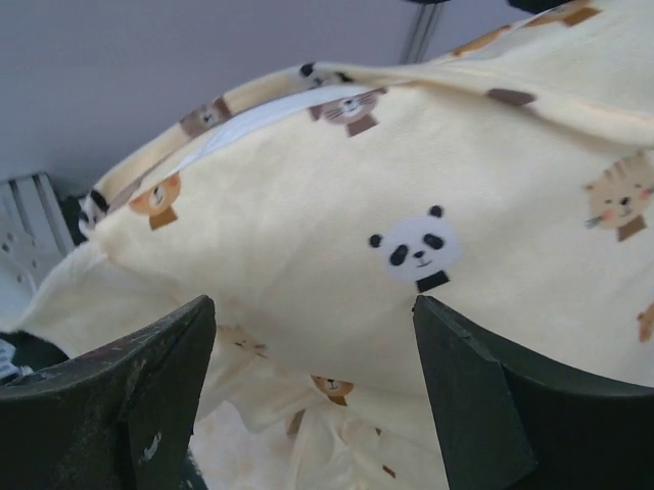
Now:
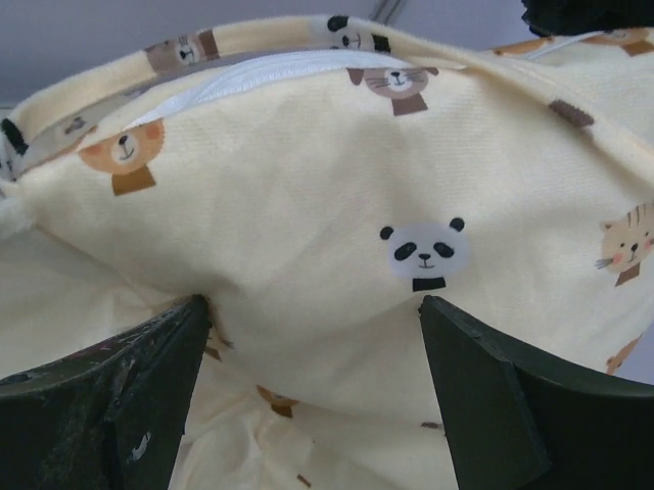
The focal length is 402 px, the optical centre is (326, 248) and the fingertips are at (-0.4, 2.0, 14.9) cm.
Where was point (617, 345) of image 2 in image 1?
[644, 300]
